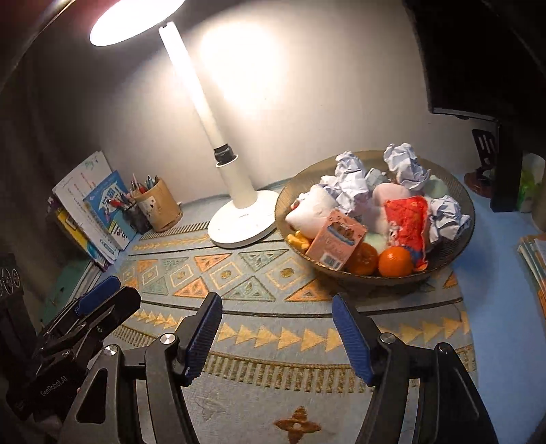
Carrying the white desk lamp to the pink box near (336,241) means a horizontal move to the right in the frame.
Compared with the white desk lamp, the amber ribbed bowl near (448,250) is, in distance from the camera, closer.
The translation of the pink box near (336,241) that puts it where the amber ribbed bowl near (448,250) is, in camera coordinates, is 129mm right, 10mm down and 30mm back.
